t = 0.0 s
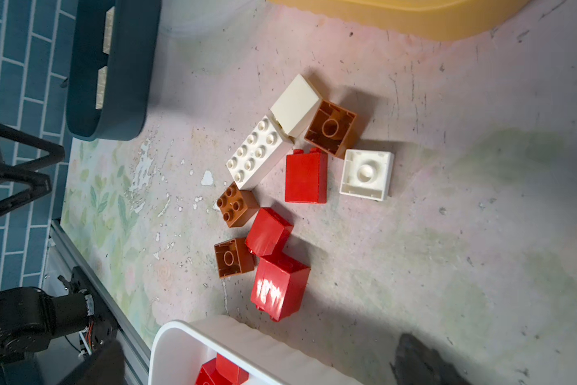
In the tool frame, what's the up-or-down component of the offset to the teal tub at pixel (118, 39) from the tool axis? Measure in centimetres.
Looking through the wrist camera, the vertical separation between the gripper's forward line and the teal tub at pixel (118, 39) is 8.7 cm up.
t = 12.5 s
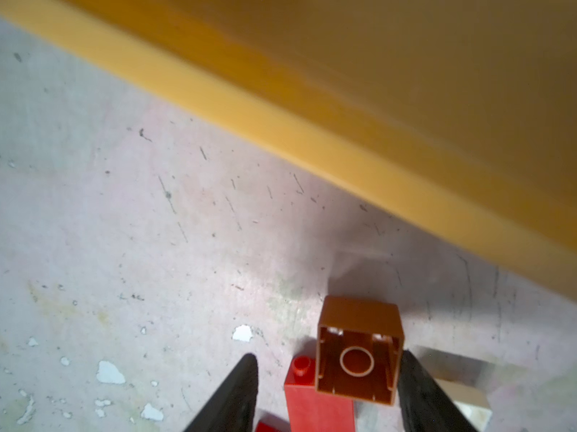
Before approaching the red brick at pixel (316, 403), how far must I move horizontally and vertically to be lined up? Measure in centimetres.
Pointing the fingers straight at the red brick at pixel (316, 403) calls for a shift of 0.3 cm to the left and 3.4 cm down.
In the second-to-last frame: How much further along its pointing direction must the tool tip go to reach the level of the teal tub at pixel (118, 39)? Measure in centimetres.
Looking down the gripper's axis, the fingertips are behind the teal tub at pixel (118, 39) by 34.4 cm.
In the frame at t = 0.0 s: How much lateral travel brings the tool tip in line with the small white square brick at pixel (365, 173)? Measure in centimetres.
The left/right displacement of the small white square brick at pixel (365, 173) relative to the tool tip is 8.4 cm to the right.
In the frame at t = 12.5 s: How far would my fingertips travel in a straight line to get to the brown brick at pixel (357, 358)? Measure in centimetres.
Distance from the claw tips to the brown brick at pixel (357, 358) is estimated at 1.7 cm.
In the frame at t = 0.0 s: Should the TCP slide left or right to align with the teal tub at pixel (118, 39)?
Aligning the TCP with the teal tub at pixel (118, 39) requires a shift to the left.
